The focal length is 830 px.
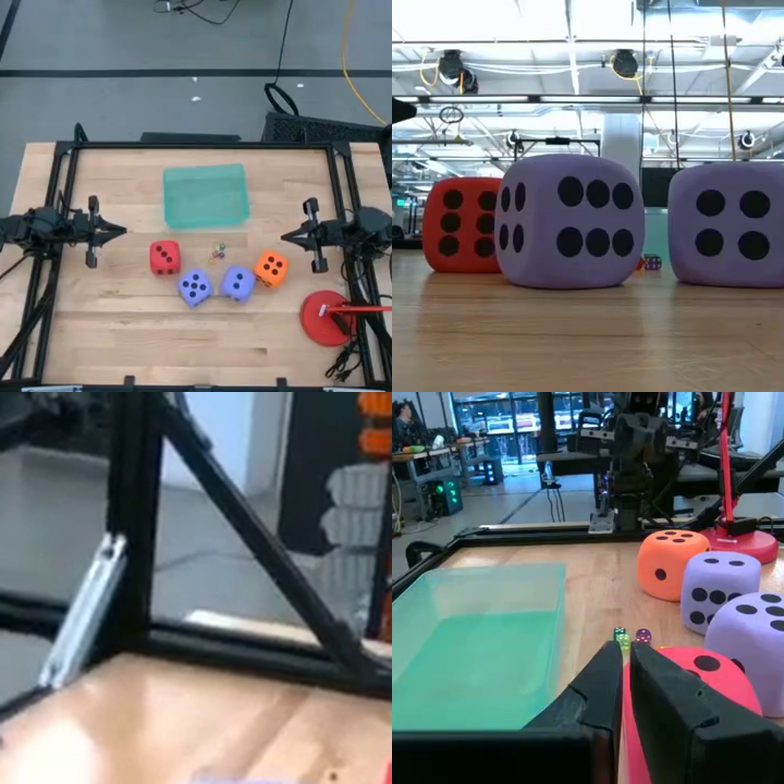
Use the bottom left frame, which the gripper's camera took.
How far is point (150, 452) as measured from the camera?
76.5cm

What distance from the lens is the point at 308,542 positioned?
14.267ft

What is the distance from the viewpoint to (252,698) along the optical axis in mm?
720

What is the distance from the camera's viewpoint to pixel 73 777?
565 millimetres

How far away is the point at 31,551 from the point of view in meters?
4.238

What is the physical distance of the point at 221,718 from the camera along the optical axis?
672 millimetres

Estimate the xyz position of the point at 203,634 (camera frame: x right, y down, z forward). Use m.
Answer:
(0.010, 0.045, 0.836)

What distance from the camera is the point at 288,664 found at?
764 mm

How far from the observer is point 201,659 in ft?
2.593

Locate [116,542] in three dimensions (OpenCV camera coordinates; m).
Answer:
(-0.064, -0.039, 0.783)

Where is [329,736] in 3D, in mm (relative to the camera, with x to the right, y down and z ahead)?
(103, 116, 646)

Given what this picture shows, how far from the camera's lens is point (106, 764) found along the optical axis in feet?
1.912
